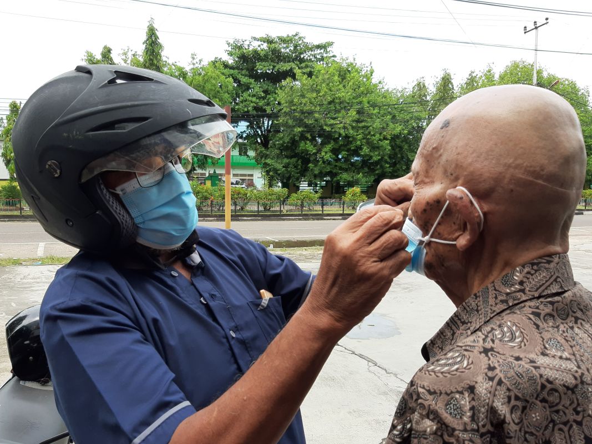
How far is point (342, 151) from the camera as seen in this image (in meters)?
24.4

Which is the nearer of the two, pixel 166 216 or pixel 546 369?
pixel 546 369

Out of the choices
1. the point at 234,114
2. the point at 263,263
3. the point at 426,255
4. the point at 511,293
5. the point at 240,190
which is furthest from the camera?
the point at 234,114

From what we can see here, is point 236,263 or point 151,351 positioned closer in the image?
point 151,351

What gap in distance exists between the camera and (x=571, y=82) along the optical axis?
118 ft

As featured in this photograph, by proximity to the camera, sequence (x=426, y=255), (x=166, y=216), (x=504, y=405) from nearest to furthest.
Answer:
(x=504, y=405)
(x=426, y=255)
(x=166, y=216)

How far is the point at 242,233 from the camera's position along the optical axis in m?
13.2

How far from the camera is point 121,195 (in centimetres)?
132

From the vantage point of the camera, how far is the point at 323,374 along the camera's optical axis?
371cm

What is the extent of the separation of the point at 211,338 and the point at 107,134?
62cm

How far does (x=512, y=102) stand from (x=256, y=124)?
27548mm

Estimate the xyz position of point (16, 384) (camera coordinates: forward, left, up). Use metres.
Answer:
(1.90, 1.21, -0.70)

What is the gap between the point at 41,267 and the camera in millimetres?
7495

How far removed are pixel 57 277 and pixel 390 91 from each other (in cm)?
2777

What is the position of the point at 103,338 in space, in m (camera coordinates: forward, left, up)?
(1.00, 0.44, -0.26)

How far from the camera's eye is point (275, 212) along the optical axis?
20.3m

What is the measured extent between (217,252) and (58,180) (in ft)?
1.78

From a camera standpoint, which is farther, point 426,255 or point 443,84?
point 443,84

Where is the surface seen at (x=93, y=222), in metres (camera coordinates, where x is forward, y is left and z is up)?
(1.26, 0.58, 0.00)

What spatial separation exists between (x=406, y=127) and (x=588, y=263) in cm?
1740

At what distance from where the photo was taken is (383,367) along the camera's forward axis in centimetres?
382

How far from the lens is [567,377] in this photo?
773 mm

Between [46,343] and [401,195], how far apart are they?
39.9 inches
